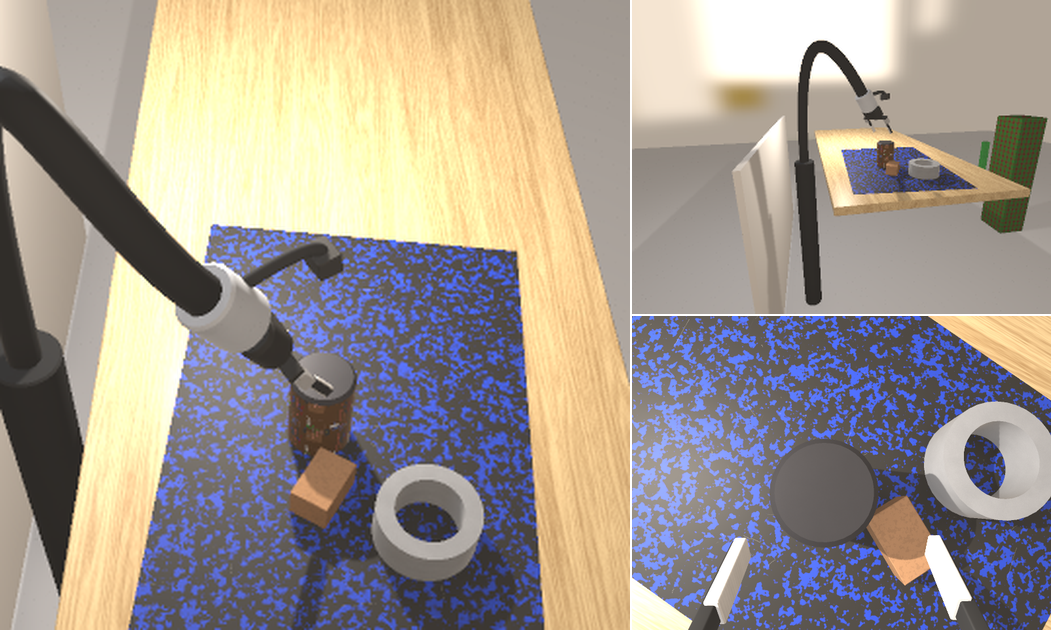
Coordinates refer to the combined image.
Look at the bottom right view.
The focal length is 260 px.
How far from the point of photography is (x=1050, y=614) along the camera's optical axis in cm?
28.4

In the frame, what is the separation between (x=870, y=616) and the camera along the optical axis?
27.1cm

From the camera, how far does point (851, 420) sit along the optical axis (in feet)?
0.970

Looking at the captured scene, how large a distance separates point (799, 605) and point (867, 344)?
29.9 centimetres

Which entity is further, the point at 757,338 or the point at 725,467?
the point at 757,338

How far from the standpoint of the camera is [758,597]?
10.46 inches

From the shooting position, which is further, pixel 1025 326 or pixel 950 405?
pixel 1025 326

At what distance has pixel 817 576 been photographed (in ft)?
0.893

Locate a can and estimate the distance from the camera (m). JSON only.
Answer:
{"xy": [824, 492], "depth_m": 0.174}

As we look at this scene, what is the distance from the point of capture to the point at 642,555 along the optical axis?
0.863 feet

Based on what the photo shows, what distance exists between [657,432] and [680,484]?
0.063 m

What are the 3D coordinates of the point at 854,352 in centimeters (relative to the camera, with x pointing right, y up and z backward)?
(1.5, 14.0, -30.6)

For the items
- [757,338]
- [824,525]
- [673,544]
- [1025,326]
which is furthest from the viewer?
[1025,326]

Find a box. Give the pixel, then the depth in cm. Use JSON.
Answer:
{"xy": [901, 538], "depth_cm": 24.4}

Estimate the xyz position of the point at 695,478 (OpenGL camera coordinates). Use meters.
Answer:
(-0.153, -0.006, -0.276)

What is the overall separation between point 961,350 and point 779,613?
0.360m

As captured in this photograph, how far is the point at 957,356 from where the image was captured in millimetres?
315

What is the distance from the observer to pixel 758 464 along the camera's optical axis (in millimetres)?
282

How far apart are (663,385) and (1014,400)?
0.402 metres
